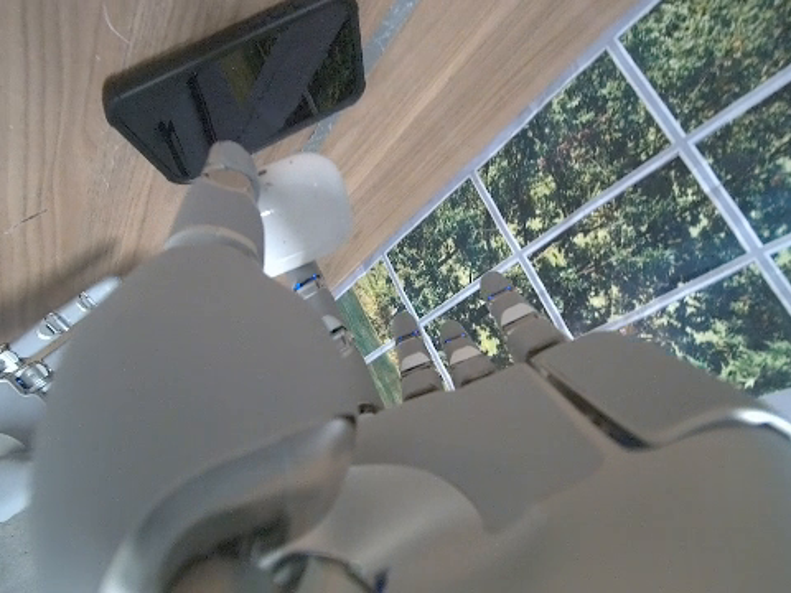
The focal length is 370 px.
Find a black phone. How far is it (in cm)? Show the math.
Position in the image: (241, 81)
Endpoints: (127, 139), (360, 36)
Size in pixels = √((360 − 127)² + (139 − 36)²) = 255 px
True size ≈ 16.7 cm
Distance = focal length × true size / size in pixels = 370 × 16.7 / 255 = 24.2 cm
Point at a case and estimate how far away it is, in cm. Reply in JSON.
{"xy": [302, 205], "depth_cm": 14.8}
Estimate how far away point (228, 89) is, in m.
0.243
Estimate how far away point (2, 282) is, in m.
0.314
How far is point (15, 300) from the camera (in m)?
0.342
